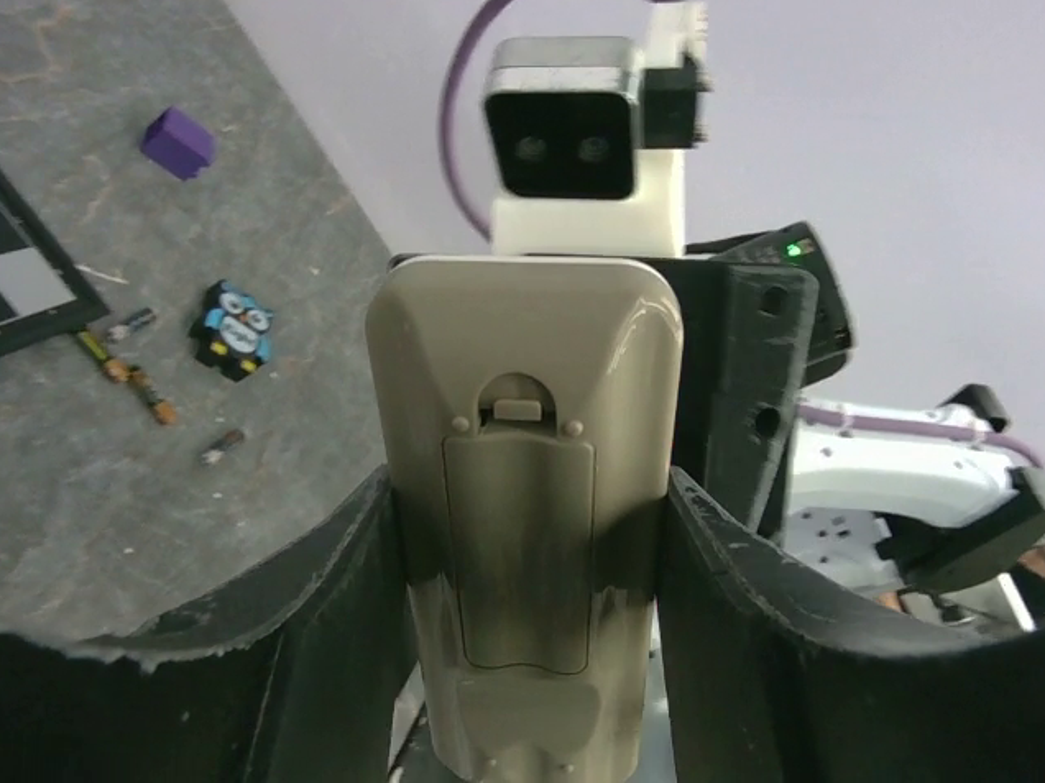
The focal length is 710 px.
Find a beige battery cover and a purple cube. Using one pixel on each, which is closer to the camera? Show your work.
Beige battery cover: pixel (523, 347), depth ≈ 10.7 cm
Purple cube: pixel (179, 143), depth ≈ 53.7 cm
Depths: 10.7 < 53.7
Closer to the camera: beige battery cover
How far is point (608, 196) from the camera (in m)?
0.214
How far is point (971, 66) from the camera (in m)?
0.642
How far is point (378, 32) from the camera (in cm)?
75.1
